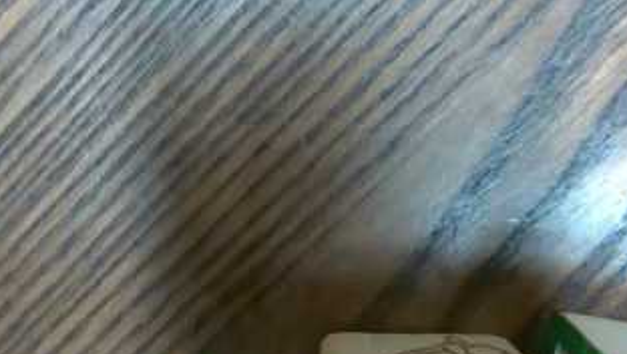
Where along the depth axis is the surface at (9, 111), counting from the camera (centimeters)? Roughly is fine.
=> 10cm.
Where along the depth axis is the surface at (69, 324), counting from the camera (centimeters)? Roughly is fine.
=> 10cm.
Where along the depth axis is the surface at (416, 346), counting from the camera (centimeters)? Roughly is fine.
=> 10cm.
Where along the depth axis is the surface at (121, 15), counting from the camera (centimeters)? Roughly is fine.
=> 9cm.
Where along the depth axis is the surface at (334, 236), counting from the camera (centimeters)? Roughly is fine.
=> 10cm.
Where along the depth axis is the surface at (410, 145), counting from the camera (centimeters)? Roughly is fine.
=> 10cm.
